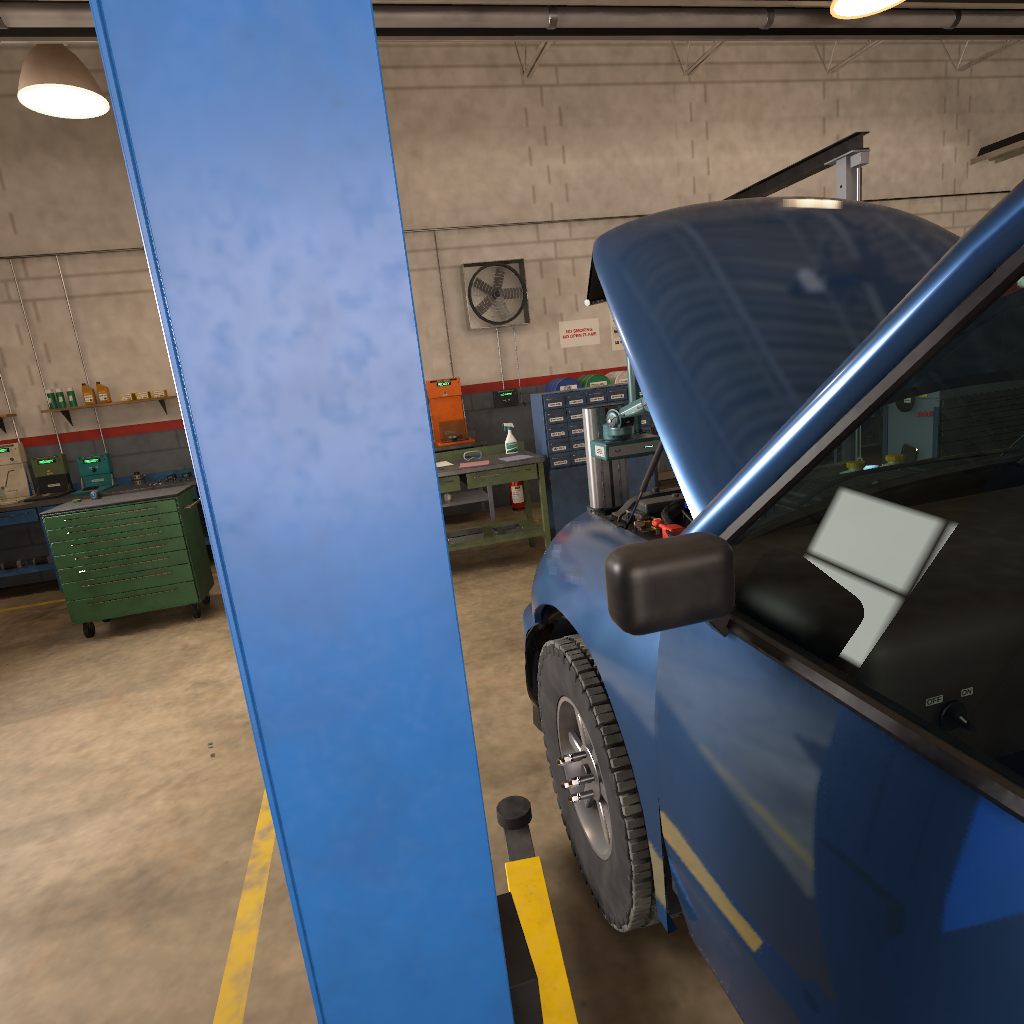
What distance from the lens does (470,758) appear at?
764mm

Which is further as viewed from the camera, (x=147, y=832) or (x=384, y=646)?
(x=147, y=832)

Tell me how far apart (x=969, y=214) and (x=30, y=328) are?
11.362 metres

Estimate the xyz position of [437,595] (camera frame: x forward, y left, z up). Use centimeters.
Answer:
(71.6, 8.4, -9.4)

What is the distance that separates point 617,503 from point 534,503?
4.608 meters

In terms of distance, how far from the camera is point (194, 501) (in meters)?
5.141

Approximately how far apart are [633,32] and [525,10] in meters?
0.816

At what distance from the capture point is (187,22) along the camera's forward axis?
56.3 centimetres

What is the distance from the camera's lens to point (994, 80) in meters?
8.283

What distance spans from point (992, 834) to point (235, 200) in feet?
2.981

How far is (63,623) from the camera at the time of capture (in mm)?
5247

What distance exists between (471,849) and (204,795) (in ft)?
7.999

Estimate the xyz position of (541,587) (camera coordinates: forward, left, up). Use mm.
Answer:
(2076, -96, -246)

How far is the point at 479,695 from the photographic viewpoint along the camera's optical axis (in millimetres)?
3293

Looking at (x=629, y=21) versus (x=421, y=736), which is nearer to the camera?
(x=421, y=736)

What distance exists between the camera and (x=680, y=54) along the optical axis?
7.277 m

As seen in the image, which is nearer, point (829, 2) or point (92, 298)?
point (829, 2)

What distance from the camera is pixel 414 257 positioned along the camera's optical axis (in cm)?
700.6

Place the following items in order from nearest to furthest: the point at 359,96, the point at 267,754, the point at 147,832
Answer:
the point at 359,96
the point at 267,754
the point at 147,832

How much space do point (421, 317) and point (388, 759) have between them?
6.916 m

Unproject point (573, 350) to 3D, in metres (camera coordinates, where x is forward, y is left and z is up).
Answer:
(7.624, -0.737, 1.935)

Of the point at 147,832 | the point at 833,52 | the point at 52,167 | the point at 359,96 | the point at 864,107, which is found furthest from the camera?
the point at 864,107

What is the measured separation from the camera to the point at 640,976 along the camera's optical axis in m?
1.706
